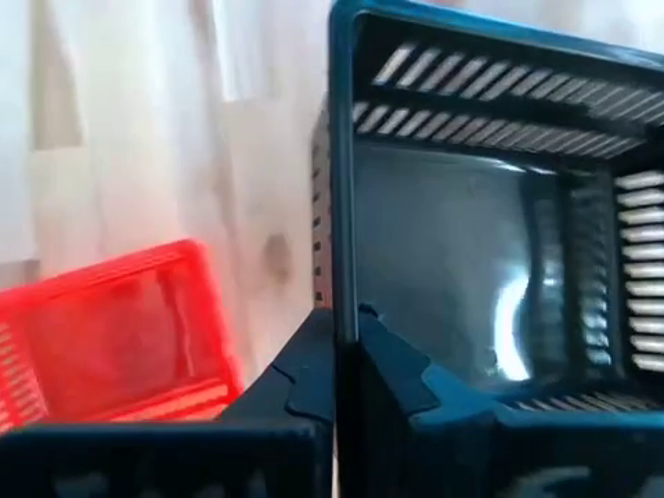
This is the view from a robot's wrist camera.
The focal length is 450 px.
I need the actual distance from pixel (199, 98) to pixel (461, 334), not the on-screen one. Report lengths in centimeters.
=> about 21.7 centimeters
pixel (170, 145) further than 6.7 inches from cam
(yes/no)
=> yes
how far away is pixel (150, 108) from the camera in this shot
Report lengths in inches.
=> about 11.1 inches
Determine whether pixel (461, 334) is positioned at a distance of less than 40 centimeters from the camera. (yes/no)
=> yes
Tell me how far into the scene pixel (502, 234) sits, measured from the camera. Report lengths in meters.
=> about 0.211 meters
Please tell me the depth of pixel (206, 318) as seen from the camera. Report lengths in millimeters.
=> about 297 millimeters
